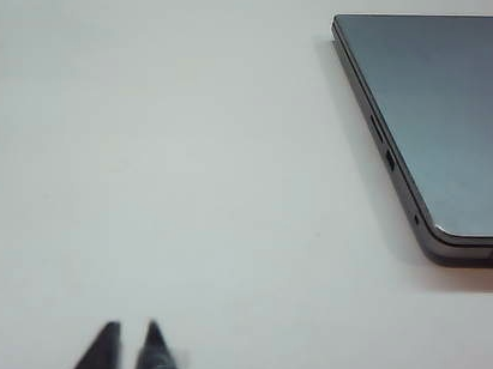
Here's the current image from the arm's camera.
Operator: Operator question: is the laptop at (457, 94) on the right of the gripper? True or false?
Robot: true
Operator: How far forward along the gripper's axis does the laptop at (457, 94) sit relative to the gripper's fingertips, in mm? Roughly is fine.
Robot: 243
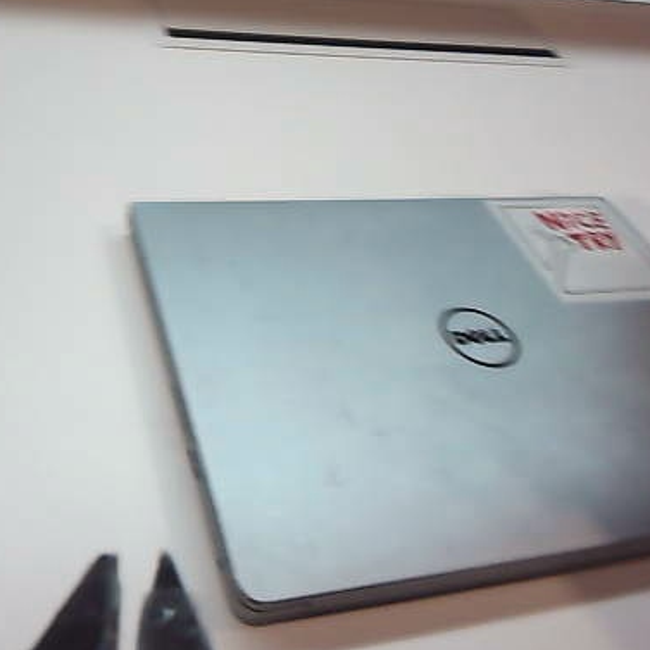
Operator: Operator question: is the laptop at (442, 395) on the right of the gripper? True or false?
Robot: true
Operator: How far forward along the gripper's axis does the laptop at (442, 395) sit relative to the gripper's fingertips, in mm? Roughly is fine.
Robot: 233
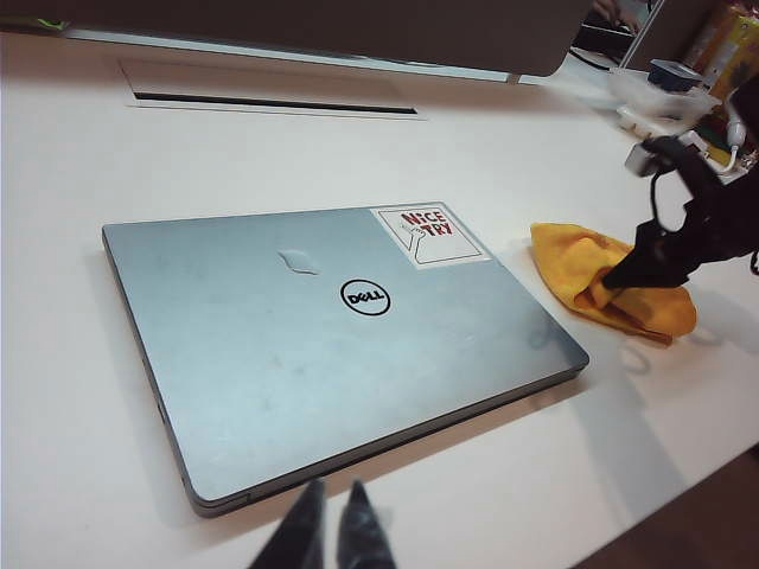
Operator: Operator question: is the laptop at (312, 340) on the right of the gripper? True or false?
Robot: false
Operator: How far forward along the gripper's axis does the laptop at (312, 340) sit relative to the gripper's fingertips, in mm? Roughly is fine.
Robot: 242
